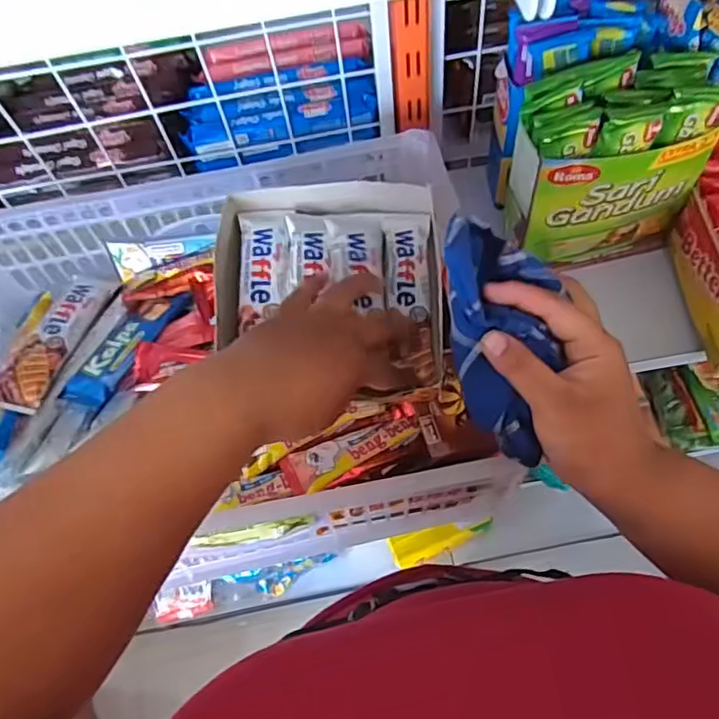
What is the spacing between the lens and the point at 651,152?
0.47 m

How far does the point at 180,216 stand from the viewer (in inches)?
21.48

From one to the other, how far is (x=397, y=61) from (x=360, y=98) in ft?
0.24

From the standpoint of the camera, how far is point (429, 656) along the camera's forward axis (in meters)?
0.26

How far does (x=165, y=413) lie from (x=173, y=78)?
0.54 metres

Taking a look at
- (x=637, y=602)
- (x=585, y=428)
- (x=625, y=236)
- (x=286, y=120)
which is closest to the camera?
(x=637, y=602)

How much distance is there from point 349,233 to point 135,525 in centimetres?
27.5

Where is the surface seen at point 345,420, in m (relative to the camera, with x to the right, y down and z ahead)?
(-0.010, 0.049, 0.460)

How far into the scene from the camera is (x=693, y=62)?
47.3 cm

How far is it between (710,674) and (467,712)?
95mm

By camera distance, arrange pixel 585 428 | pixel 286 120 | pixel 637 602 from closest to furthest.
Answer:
pixel 637 602 < pixel 585 428 < pixel 286 120

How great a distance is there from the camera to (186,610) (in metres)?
1.07

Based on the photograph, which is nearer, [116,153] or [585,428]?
[585,428]

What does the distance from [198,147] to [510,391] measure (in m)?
0.46

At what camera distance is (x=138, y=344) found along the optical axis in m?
0.51

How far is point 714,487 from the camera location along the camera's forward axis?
319 mm

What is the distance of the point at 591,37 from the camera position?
1.593ft

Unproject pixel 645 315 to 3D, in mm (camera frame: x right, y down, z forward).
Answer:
(550, -83, 1090)

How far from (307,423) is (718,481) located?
0.797 ft

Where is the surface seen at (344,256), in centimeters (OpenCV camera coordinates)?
(-1.0, -7.9, 46.4)

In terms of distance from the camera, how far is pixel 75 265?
1.894 ft

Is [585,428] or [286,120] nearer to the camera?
[585,428]

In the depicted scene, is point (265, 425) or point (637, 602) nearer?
point (637, 602)
